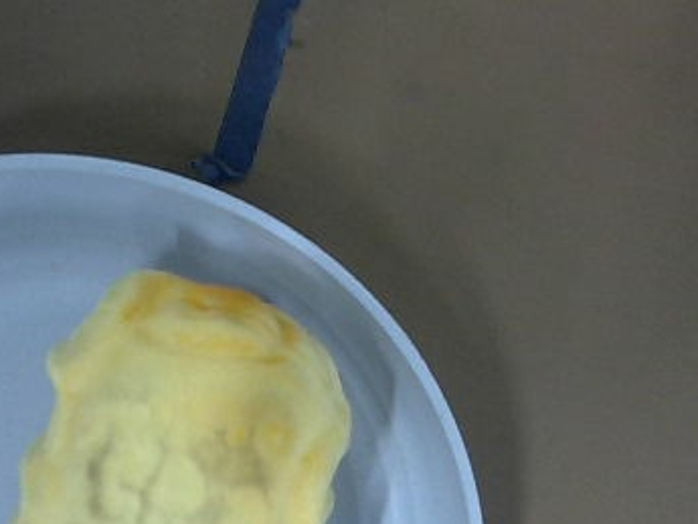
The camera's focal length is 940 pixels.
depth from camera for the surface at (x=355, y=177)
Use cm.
22.9 centimetres
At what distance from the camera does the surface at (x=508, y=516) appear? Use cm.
24.5 centimetres
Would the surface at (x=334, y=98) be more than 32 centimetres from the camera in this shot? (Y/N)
N
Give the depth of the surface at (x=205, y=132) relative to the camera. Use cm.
22.6 centimetres
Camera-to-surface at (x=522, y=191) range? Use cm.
23.2 centimetres
